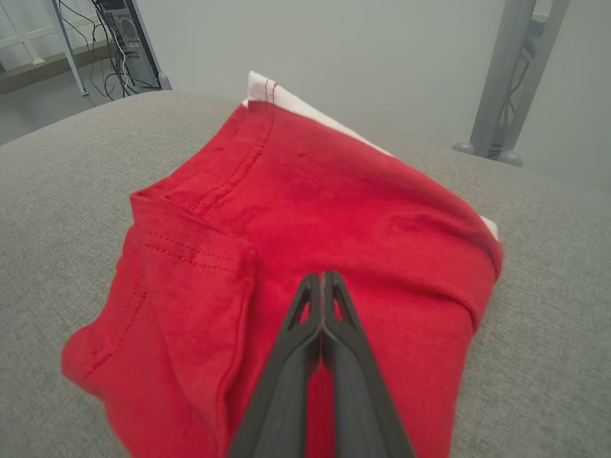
Question: Is it more than 0.32 m from the camera to the spot at pixel 374,56? (yes/no)
Answer: yes

Question: Out of the spot at pixel 109,273 and the spot at pixel 442,83, which is closer in? Tell me briefly.
Answer: The spot at pixel 109,273.

Question: How far is the spot at pixel 60,306 to the spot at pixel 491,209 (m)? Tell me briefly.
Answer: About 0.277 m, straight-line.

Question: What distance separates the spot at pixel 604,268 from the camera (m)? Tell me briefly.
Answer: Roughly 0.156 m.

